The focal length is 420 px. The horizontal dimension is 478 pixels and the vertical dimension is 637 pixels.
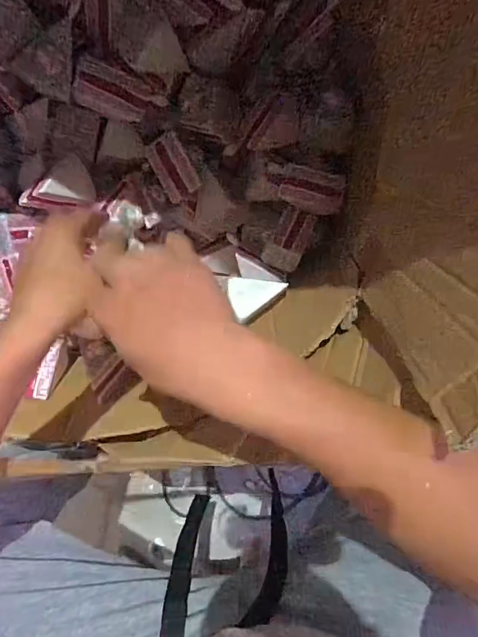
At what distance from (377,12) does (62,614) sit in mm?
701

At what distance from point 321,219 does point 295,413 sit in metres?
0.41

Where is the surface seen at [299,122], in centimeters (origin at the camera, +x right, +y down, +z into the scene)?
(7.9, -25.7, 55.1)

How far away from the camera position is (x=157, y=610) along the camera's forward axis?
43.1 centimetres

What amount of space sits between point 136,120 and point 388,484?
527 mm

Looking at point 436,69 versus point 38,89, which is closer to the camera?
point 436,69

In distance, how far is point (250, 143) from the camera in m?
0.57

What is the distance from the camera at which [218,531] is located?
0.84 metres

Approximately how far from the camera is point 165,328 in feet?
0.92

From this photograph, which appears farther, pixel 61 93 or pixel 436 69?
pixel 61 93

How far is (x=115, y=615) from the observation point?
415mm

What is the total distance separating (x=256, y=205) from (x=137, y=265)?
339 mm

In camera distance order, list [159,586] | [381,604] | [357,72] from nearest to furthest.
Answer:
[381,604] < [159,586] < [357,72]

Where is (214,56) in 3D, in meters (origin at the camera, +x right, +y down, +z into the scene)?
(-0.030, -0.330, 0.530)

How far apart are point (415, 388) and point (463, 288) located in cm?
7.6

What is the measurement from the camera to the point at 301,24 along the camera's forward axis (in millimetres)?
503

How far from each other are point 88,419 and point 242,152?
0.42m

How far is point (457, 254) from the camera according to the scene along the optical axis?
0.948ft

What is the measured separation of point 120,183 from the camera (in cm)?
58.3

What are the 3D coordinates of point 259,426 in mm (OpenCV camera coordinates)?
(13, 70, 270)

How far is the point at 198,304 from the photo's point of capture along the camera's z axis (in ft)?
0.93

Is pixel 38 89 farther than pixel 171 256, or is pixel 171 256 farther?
pixel 38 89

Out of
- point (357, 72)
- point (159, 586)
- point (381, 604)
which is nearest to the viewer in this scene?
point (381, 604)
